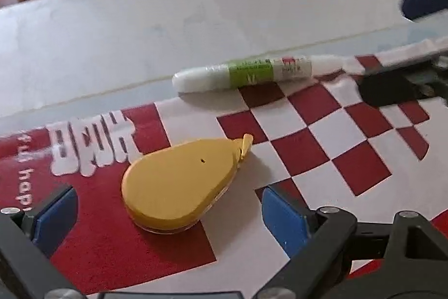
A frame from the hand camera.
Taking min over x of the image's centre point and the red-and-white cloth at (357, 157), which would be picked, the object or the centre?
a: the centre
b: the object
=> a
In photo terms, if a rope tied to the red-and-white cloth at (357, 157) is pulled rightwards, does the red-and-white cloth at (357, 157) move away from the centre or toward the centre?
a: toward the centre
b: away from the centre
=> b
